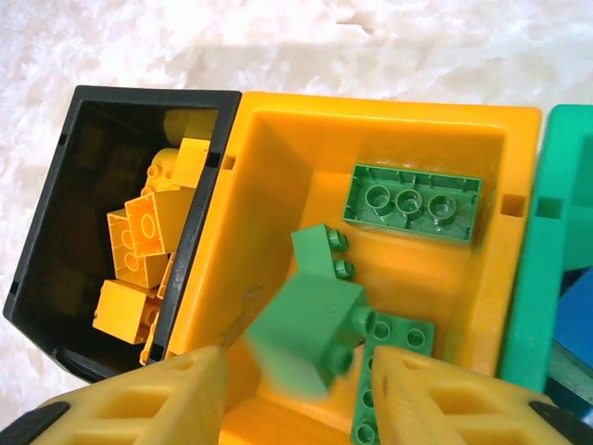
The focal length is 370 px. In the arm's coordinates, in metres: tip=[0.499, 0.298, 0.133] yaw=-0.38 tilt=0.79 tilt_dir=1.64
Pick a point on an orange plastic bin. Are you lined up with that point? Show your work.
Orange plastic bin: at (389, 109)
Going straight down, the gripper lands at: (351, 348)
Gap right in the picture ≈ 0.022 m
Gap up in the picture ≈ 0.088 m
Picture right, in the arm's axes = (cos(yaw), sin(yaw)) = (cos(-0.38), sin(-0.38)) = (0.929, -0.371)
Picture up, in the arm's axes = (-sin(yaw), cos(yaw)) = (0.371, 0.929)
Move = gap right · picture right + gap up · picture up = 0.022 · (0.929, -0.371) + 0.088 · (0.371, 0.929) = (0.053, 0.074) m
Target = tip + move = (0.499, 0.298) + (0.053, 0.074) = (0.552, 0.372) m
Length of the move = √(0.053² + 0.074²) = 0.091 m
Lined up (within 0.02 m)? 0.091 ≥ 0.02, so no
